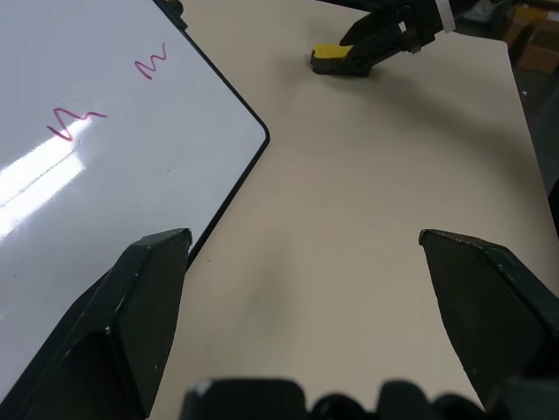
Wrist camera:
Question: Depth of the spot at (168, 308) from the viewer? Roughly is fine. Don't use digits.
Answer: eighty-one millimetres

Question: The spot at (147, 264) and the spot at (276, 275): which one is nearer to the camera?
Answer: the spot at (147, 264)

Question: Which is at a greater distance from the camera, the spot at (514, 262) or the spot at (557, 266)?
Answer: the spot at (557, 266)

